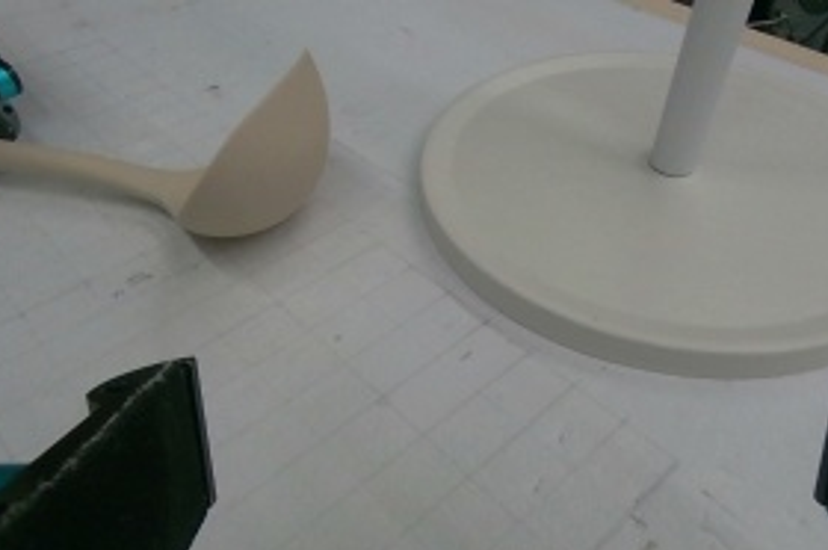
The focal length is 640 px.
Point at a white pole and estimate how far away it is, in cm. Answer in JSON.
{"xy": [681, 143], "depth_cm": 25.4}
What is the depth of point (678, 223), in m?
0.244
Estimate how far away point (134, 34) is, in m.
0.380
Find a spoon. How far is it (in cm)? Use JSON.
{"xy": [232, 199], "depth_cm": 23.1}
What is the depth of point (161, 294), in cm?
23.4
